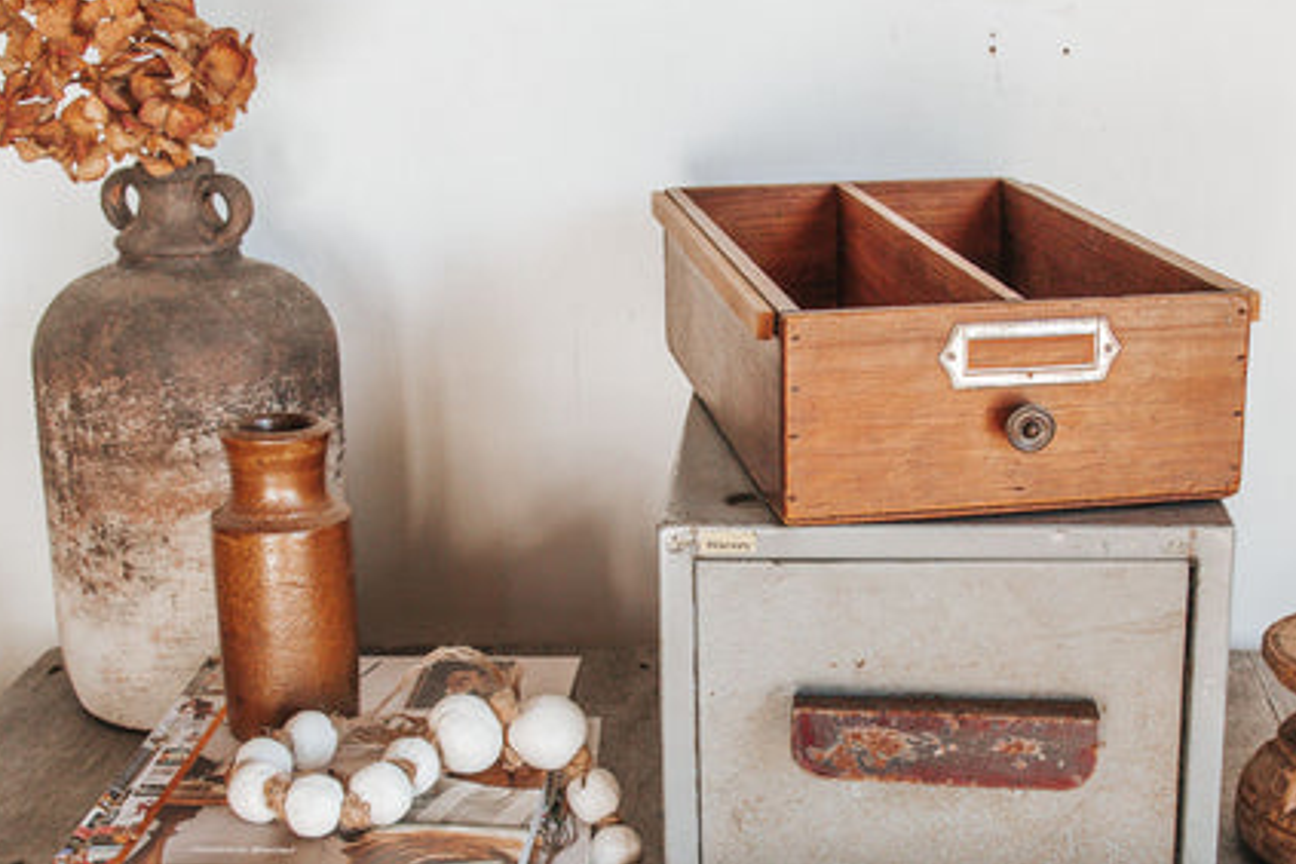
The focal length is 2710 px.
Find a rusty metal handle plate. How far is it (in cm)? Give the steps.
Location: (948, 739)
Edge pixels: (792, 733), (1098, 746)
Size in the image = √((1098 - 792)² + (746 - 733)²) = 306 px
Physical size ≈ 13.0 cm
Distance = focal length · physical size / size in the image = 2710 · 13.0 / 306 = 115.1 cm
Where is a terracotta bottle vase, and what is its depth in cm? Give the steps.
Location: (163, 424)
Edge pixels: (108, 718), (206, 160)
Size in the image = √((206 - 108)² + (718 - 160)²) = 567 px
Physical size ≈ 29.0 cm
Distance = focal length · physical size / size in the image = 2710 · 29.0 / 567 = 138.6 cm
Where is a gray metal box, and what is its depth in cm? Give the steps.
Location: (954, 654)
Edge pixels: (666, 690), (1217, 739)
Size in the image = √((1217 - 666)² + (739 - 690)²) = 553 px
Physical size ≈ 23.8 cm
Distance = focal length · physical size / size in the image = 2710 · 23.8 / 553 = 116.6 cm
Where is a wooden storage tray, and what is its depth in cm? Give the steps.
Location: (954, 347)
Edge pixels: (672, 304), (1242, 396)
Size in the image = √((1242 - 672)² + (396 - 304)²) = 577 px
Physical size ≈ 24.5 cm
Distance = focal length · physical size / size in the image = 2710 · 24.5 / 577 = 115.1 cm
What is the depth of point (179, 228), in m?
1.397
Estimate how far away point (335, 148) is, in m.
1.513
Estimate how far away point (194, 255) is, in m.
1.403
